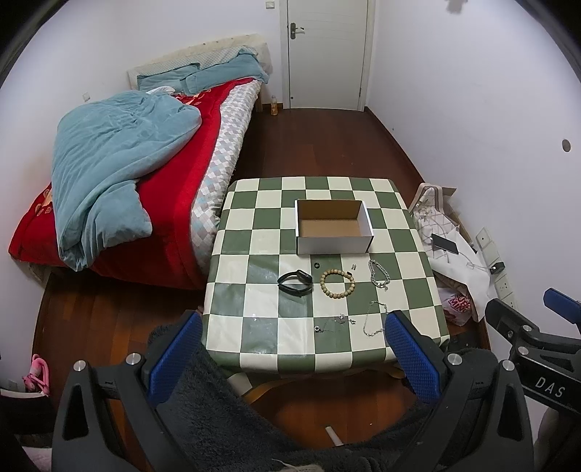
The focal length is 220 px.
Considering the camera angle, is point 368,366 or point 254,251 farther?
point 254,251

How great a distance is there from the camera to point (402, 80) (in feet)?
4.02

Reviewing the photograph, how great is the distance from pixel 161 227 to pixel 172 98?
2.554 feet

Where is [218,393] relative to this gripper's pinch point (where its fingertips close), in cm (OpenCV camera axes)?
(-12.9, 22.2, 18.1)

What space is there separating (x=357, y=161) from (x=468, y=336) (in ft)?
4.46

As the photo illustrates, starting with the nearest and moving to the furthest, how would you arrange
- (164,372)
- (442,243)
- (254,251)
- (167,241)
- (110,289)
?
1. (164,372)
2. (254,251)
3. (167,241)
4. (442,243)
5. (110,289)

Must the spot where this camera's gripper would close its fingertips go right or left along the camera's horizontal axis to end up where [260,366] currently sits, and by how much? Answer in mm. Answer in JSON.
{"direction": "left", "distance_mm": 63}

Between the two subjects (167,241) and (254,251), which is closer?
(254,251)

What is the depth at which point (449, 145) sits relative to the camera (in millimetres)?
940

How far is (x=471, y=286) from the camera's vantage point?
25.50 inches

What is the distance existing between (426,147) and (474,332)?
1.16 meters

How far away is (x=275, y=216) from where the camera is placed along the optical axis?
1.997 ft

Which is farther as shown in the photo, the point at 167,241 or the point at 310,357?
the point at 167,241

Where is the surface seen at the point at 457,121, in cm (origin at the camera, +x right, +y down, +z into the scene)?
(89.5, -67.8, 81.1)

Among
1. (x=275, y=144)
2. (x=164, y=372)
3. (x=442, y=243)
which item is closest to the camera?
(x=164, y=372)

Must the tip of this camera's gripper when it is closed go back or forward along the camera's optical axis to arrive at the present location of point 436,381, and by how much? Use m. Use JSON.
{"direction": "back", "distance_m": 0.074}

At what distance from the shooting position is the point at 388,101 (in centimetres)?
155.7

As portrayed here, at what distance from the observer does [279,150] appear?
62.61 inches

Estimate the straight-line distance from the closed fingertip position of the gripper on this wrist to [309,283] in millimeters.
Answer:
358

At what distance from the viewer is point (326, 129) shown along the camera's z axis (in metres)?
1.82

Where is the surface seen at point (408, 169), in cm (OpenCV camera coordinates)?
(88.6, -58.8, 146.6)

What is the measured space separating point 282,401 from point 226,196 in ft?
2.43

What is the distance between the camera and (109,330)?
0.78 metres

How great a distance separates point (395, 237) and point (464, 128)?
879 mm

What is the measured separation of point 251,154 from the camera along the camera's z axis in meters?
1.57

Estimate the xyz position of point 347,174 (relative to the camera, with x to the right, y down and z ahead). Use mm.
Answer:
(374, -488, 1420)

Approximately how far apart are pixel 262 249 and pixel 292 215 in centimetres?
13.5
